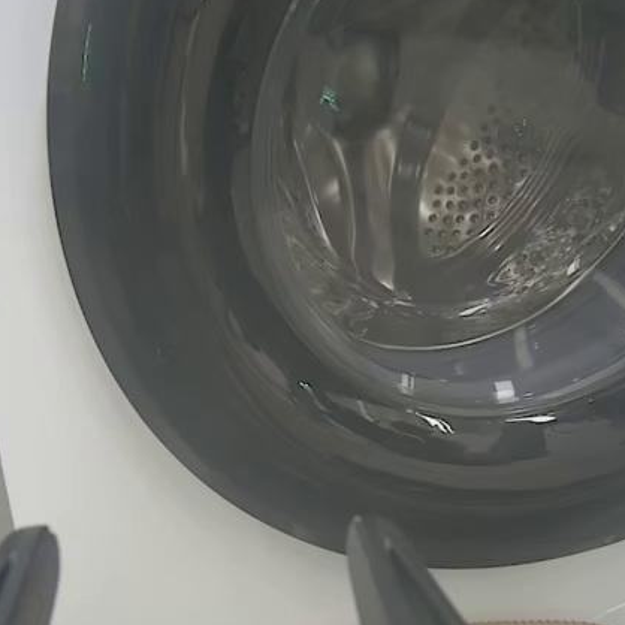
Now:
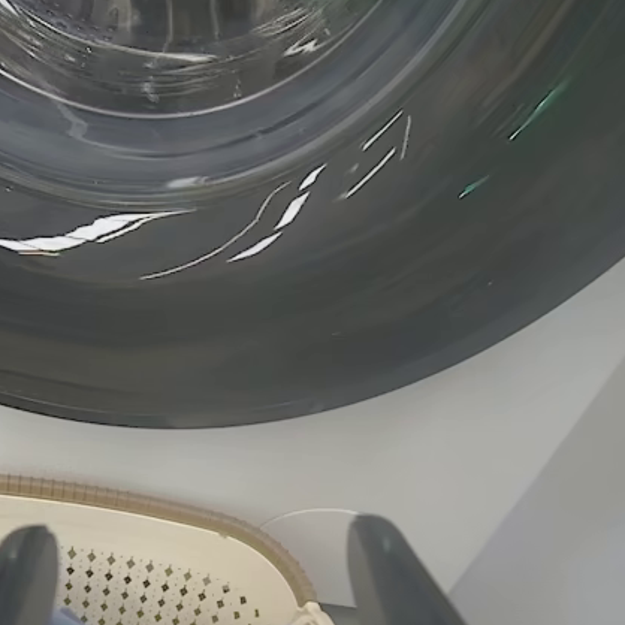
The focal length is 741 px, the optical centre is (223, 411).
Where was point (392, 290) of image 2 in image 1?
out of view
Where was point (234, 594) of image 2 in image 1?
out of view
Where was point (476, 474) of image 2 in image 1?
out of view
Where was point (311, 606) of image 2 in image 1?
out of view
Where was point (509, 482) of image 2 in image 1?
out of view
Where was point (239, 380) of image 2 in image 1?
[618, 514]
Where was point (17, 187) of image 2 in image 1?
[444, 416]
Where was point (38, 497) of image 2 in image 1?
out of view
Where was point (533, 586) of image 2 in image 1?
out of view
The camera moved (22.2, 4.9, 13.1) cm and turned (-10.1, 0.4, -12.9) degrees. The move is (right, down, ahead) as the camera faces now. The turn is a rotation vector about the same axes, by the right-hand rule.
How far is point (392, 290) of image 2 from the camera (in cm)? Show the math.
Match in image 1: out of view, so can't triangulate
Estimated depth ≈ 29.9 cm
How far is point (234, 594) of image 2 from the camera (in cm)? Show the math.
Match in image 1: out of view, so can't triangulate
Estimated depth ≈ 44.1 cm
